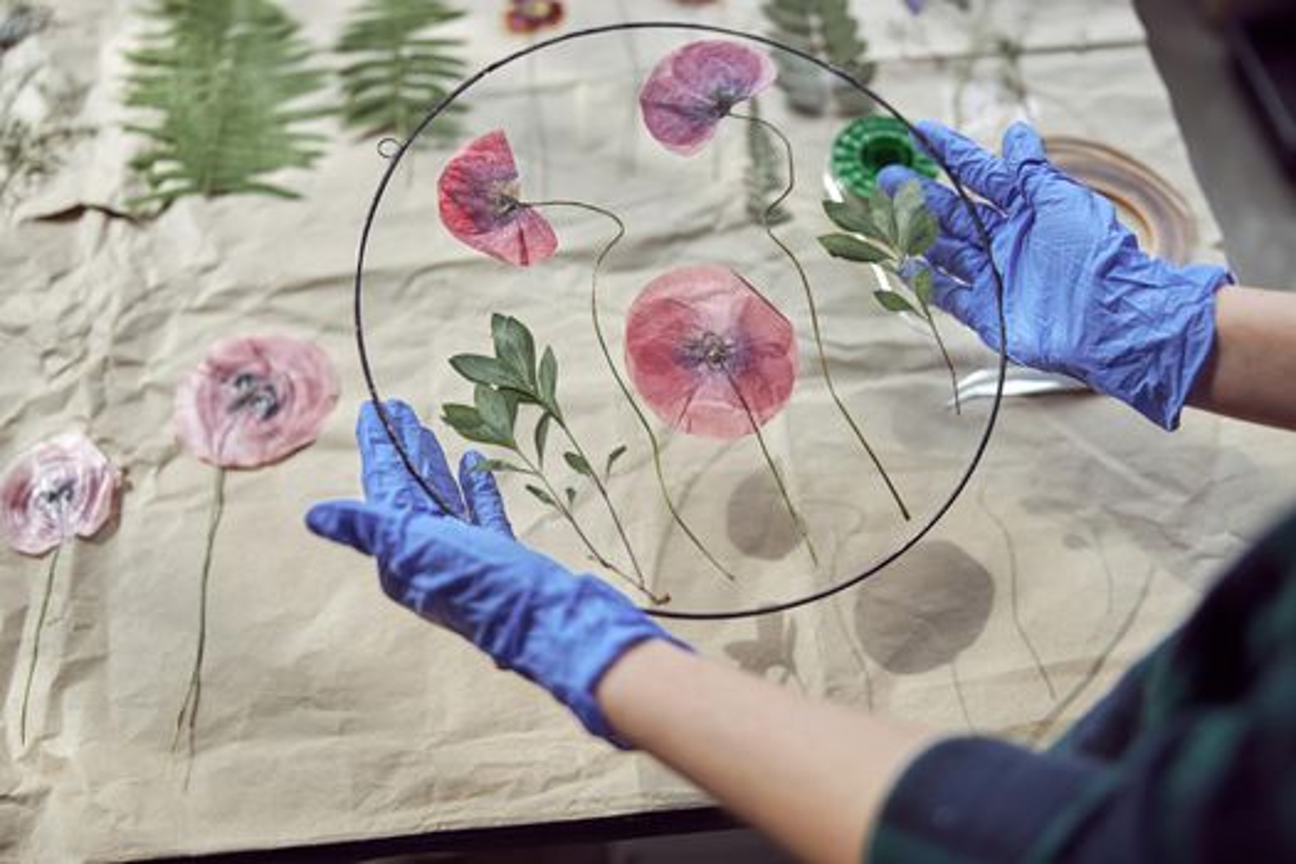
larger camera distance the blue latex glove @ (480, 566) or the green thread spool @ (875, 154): the green thread spool
